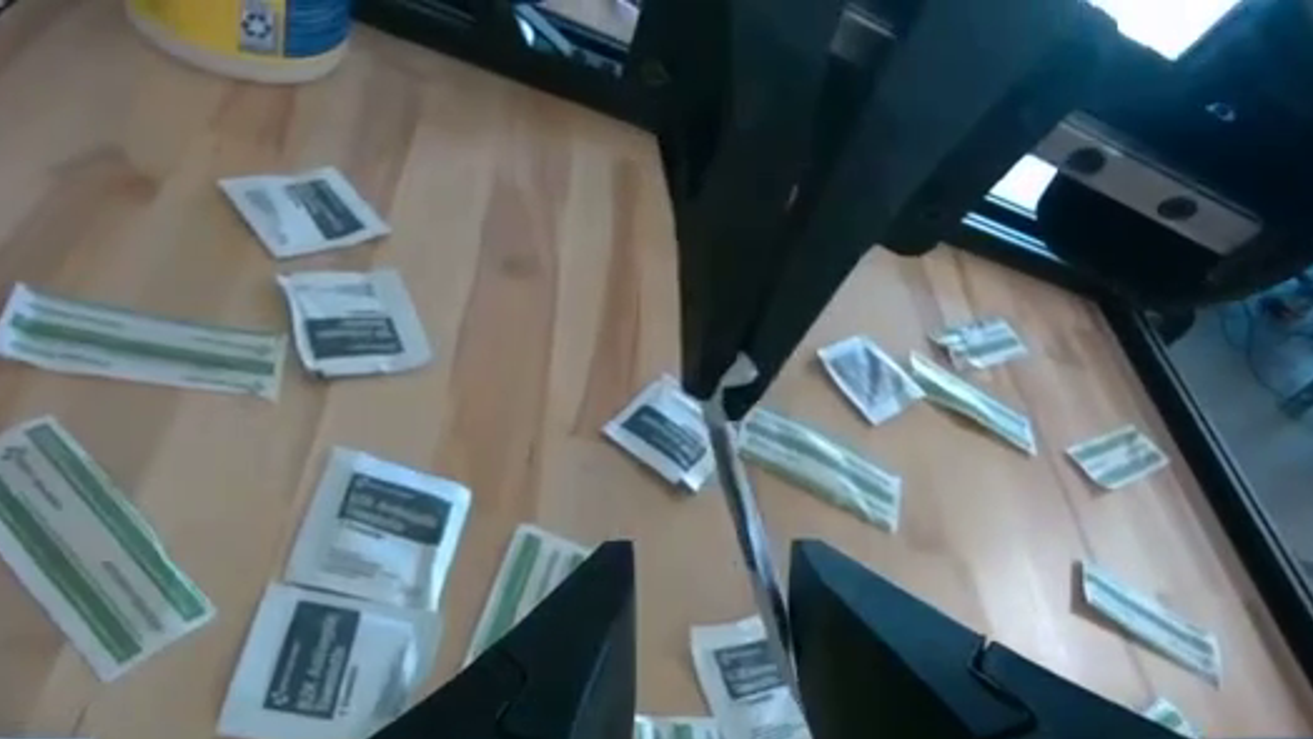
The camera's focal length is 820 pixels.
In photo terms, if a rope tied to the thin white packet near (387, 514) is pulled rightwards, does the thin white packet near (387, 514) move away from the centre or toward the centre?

toward the centre

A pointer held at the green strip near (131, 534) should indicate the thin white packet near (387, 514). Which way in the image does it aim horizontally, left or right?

right

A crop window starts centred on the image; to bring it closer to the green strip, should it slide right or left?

left

